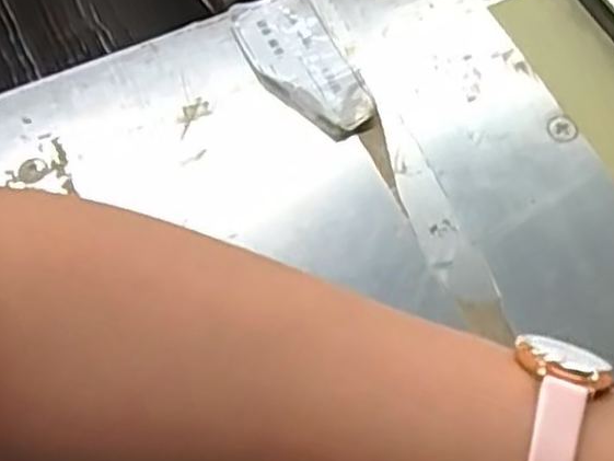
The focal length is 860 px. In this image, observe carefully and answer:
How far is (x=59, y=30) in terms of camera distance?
485 millimetres

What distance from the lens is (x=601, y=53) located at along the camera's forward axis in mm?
364

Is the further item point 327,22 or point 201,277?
point 327,22

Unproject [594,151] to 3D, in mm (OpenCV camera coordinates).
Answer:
(117, -32, 343)

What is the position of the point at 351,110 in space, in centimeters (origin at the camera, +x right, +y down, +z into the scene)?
(1.9, -5.0, 34.9)

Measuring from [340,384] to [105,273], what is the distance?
0.074 meters

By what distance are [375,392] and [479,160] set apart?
130 mm

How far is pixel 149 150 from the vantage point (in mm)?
348

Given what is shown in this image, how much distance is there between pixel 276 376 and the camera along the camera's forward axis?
0.793ft

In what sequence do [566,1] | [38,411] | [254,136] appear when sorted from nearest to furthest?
[38,411] < [254,136] < [566,1]

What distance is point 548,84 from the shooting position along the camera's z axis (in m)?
0.360

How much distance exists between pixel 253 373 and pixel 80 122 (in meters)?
0.160

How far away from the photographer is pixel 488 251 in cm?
32.6

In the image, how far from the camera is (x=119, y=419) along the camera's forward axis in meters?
0.236

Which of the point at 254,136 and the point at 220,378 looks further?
the point at 254,136

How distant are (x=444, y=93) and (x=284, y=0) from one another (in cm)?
8.5

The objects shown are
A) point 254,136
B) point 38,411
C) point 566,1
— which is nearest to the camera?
point 38,411

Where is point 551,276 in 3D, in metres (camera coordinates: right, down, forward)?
(0.092, 0.017, 0.323)

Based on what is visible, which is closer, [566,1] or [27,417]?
[27,417]

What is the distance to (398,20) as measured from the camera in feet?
1.225

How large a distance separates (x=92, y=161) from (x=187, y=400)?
14.2 centimetres

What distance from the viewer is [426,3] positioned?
0.378 meters

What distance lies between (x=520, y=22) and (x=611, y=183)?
87 millimetres
